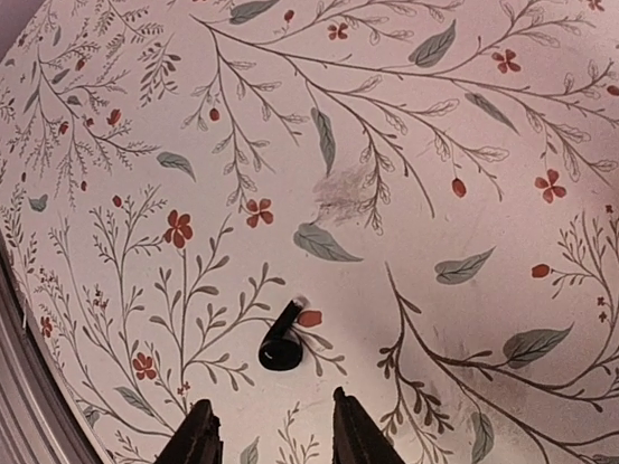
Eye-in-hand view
Is the small black rounded earbud at [280, 352] left or right of the gripper, and by how much, in millimeters?
3 mm right.
Is the small black rounded earbud at [280, 352] beyond where the jaws end up after a 20 mm advance along their pointing direction? Return a boolean.
True
